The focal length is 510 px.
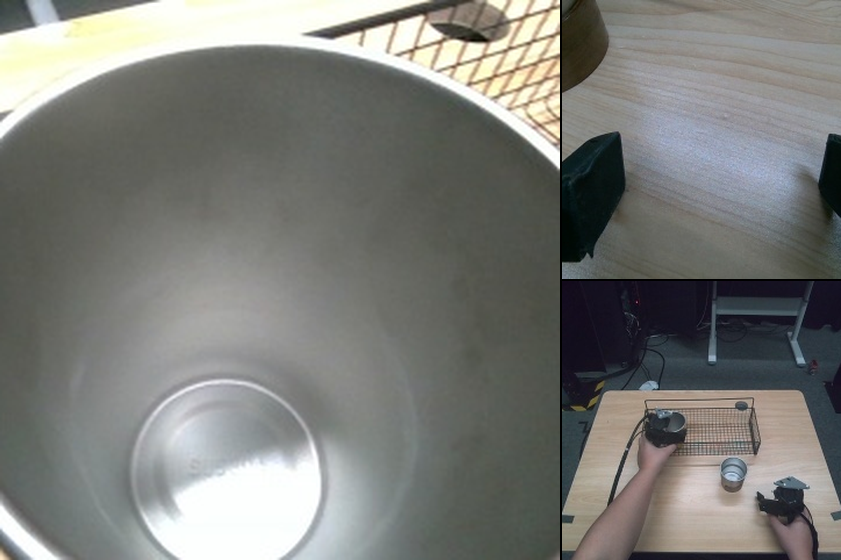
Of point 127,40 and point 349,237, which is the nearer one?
point 349,237

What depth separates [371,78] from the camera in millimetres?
83

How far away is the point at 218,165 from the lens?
0.095 metres

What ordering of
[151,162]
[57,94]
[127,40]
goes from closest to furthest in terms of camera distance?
[57,94], [151,162], [127,40]

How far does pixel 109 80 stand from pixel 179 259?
4.3 cm

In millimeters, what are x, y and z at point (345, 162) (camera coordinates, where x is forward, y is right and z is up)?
(95, 11, 21)

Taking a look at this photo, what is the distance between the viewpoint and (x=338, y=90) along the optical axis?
8.5 cm

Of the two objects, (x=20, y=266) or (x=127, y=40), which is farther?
(x=127, y=40)

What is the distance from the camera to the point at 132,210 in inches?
3.59

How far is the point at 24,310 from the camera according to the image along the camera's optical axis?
0.239 ft

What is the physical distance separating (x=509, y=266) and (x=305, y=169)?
0.038 metres

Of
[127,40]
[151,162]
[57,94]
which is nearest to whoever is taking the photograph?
[57,94]

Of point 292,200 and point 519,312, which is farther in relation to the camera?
point 292,200

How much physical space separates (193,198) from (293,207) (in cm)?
2.0

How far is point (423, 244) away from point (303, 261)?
0.026 metres

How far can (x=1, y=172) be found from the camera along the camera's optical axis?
63mm

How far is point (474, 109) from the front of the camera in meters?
0.080

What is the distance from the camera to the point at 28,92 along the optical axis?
9.24 inches

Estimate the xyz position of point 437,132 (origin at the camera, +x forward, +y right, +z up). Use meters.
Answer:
(0.085, 0.024, 0.023)

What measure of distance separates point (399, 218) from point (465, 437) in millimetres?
38

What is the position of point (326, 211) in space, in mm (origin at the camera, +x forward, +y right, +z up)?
(102, 9, 13)

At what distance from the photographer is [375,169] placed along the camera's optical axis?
0.308 ft
